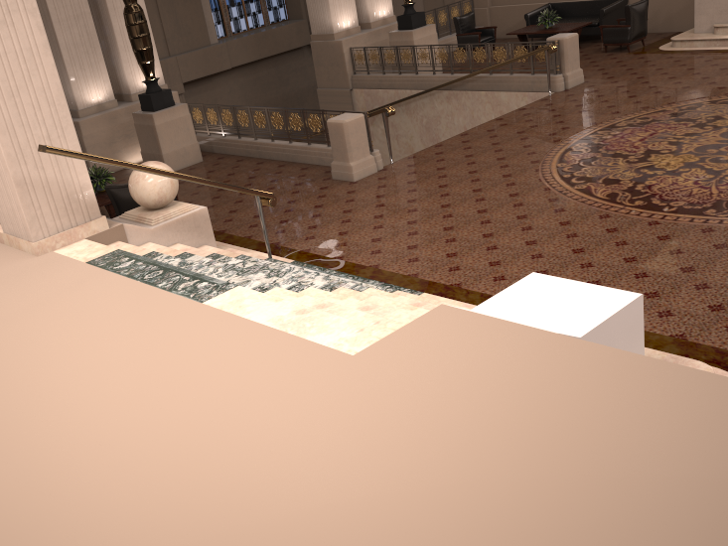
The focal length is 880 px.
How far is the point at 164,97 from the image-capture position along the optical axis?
1396cm

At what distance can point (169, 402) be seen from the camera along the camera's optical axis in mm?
4795

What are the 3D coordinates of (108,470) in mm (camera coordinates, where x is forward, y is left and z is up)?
(4235, 1267, -978)

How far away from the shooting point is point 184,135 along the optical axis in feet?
46.4

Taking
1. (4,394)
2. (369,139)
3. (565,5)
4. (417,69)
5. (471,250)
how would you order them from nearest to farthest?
(4,394) → (471,250) → (369,139) → (417,69) → (565,5)

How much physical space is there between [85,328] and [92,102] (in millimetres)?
9609

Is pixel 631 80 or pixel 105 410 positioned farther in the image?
pixel 631 80

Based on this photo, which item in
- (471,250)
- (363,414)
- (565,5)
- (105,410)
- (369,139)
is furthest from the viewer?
(565,5)

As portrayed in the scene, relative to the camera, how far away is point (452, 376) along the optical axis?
15.0 ft

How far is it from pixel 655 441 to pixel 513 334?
1.26 meters

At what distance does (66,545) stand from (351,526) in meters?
1.28

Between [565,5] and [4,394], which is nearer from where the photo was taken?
[4,394]

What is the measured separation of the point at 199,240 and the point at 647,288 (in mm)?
4328

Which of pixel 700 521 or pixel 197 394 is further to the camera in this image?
pixel 197 394

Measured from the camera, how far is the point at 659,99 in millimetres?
13100

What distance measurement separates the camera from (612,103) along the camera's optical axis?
43.8 ft

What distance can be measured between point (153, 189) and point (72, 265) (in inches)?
62.0

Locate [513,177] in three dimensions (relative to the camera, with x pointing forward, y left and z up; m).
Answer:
(10.84, -1.81, 1.15)

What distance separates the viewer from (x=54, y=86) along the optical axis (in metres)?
7.65

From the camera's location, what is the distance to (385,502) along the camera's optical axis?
3656mm

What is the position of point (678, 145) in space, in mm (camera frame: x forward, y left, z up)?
(10944, -3807, 1529)

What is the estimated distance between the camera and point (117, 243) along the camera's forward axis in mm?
8196

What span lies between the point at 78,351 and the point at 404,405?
2438mm
